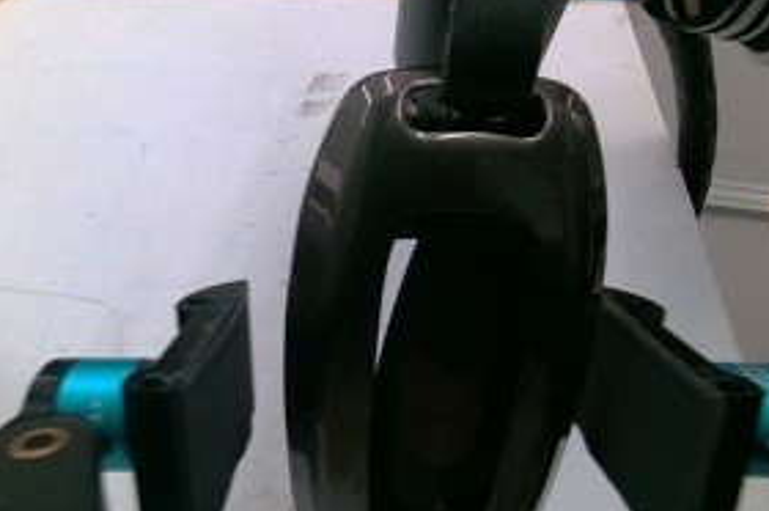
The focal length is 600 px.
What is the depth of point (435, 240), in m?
0.075
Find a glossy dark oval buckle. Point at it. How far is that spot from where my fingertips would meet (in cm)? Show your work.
Where the fingertips would meet: pixel (405, 335), depth: about 11.4 cm
Glossy dark oval buckle: pixel (429, 421), depth: about 8.4 cm
Ahead = object depth - fingertip depth = 8.4 - 11.4 = -3.0 cm
Right of the fingertips: about 0.1 cm
Down from the fingertips: about 1.0 cm
Total distance = sqrt(ahead^2 + right^2 + down^2) = sqrt((-3.0)^2 + 0.1^2 + 1.0^2) = 3.2 cm
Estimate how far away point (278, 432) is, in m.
0.233
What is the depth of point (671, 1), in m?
0.220
